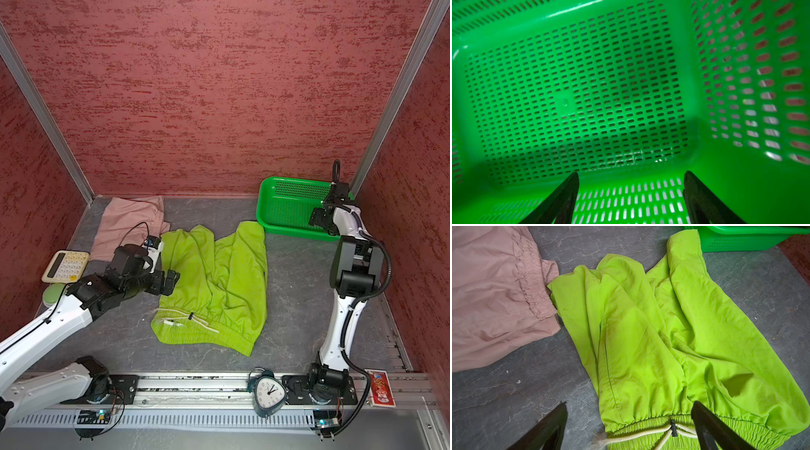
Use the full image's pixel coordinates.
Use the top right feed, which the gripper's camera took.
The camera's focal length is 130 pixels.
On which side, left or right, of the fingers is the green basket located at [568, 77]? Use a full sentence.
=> To center on the green basket located at [568, 77], the arm must translate left.
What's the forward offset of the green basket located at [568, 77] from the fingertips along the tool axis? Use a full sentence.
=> The forward distance from the fingertips along the gripper's pointing direction to the green basket located at [568, 77] is 12.5 cm.
